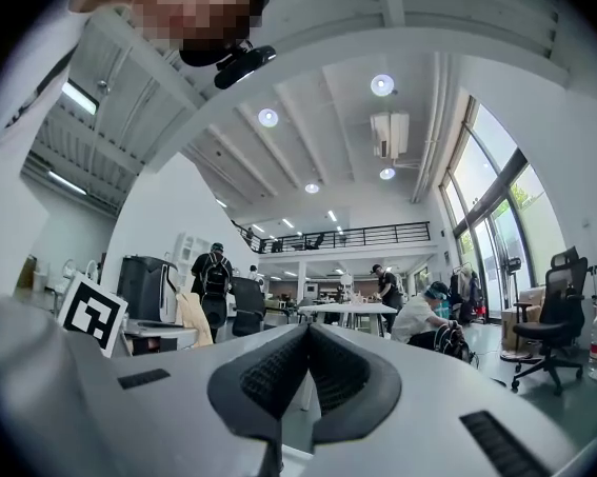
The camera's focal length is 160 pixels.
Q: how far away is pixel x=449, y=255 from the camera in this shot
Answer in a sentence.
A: Pixel x=449, y=255 appears at a camera distance of 130.7 in.
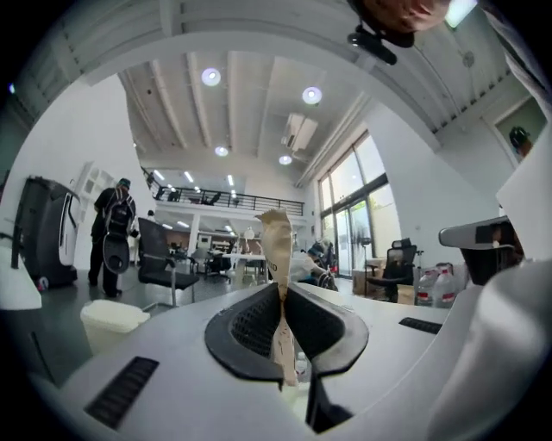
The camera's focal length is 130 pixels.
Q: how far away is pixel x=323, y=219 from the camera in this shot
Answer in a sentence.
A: Pixel x=323, y=219 appears at a camera distance of 204.8 in.
